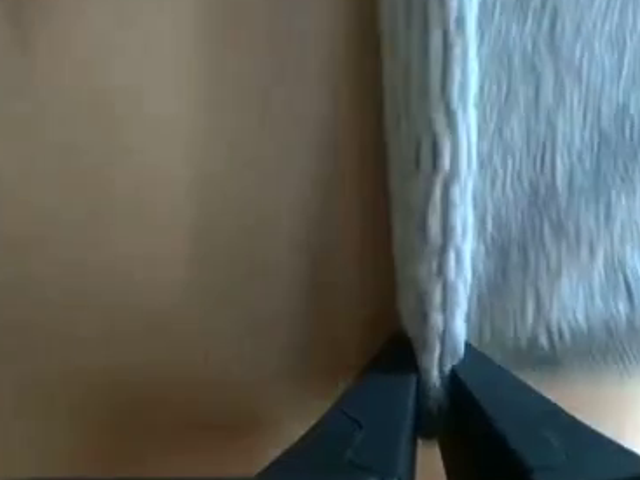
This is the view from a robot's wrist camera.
I need to know which of the spot at pixel (211,407) and the spot at pixel (510,95) is farther from the camera. Answer in a sentence.

In terms of distance to the camera, between the spot at pixel (211,407) and the spot at pixel (510,95) the larger belongs to the spot at pixel (510,95).

For the log: distance between the spot at pixel (525,147) and the spot at pixel (393,281)? Answer in a sentence.

The distance separating the spot at pixel (525,147) and the spot at pixel (393,281) is roughly 4.6 cm.

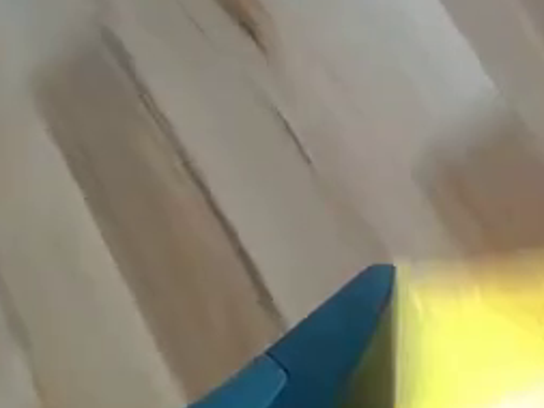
I need to know which of the spot at pixel (5,316) and the spot at pixel (170,361) is farther from the camera. Answer in a sentence.

In terms of distance to the camera, between the spot at pixel (5,316) and the spot at pixel (170,361) the larger belongs to the spot at pixel (5,316).

For the log: distance between the spot at pixel (5,316) and the spot at pixel (512,288)? Answer in a sentence.

The distance separating the spot at pixel (5,316) and the spot at pixel (512,288) is roughly 17.6 cm.

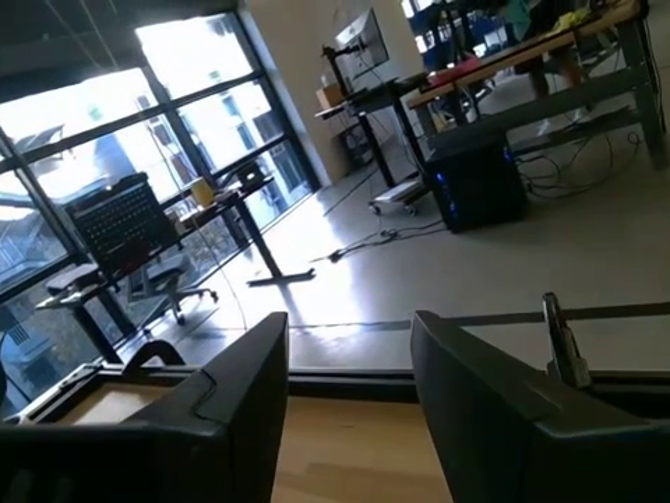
I need to know which of the spot at pixel (596,164) and the spot at pixel (74,77) is farther from the camera. Answer in a sentence.

In terms of distance to the camera, between the spot at pixel (596,164) and the spot at pixel (74,77) the larger belongs to the spot at pixel (74,77).

For the log: distance between the spot at pixel (324,284) and the spot at pixel (596,164)? Answer in a sentence.

The distance separating the spot at pixel (324,284) and the spot at pixel (596,164) is roughly 169.3 cm.

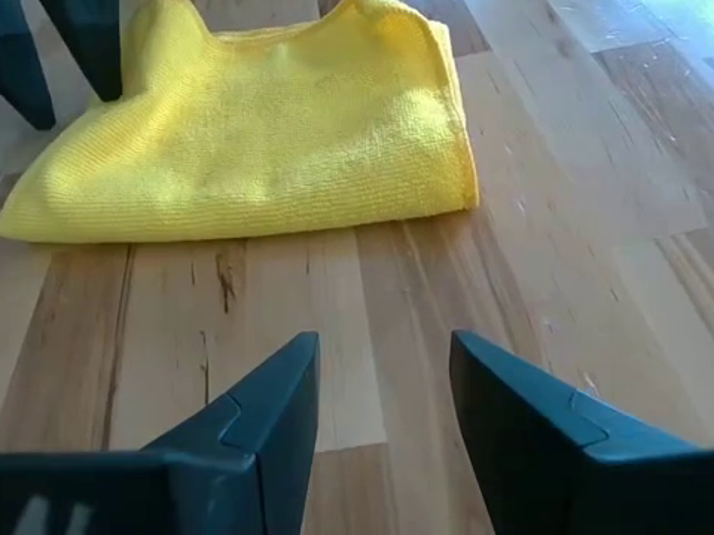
I need to know which of the spot at pixel (357,75) and the spot at pixel (146,300) is farther from the camera. Answer in a sentence.

In terms of distance to the camera, between the spot at pixel (357,75) and the spot at pixel (146,300) the larger belongs to the spot at pixel (357,75).

For the log: distance between the spot at pixel (278,401) and the spot at pixel (433,179)? Answer in a sentence.

The distance separating the spot at pixel (278,401) and the spot at pixel (433,179) is roughly 13.0 cm.

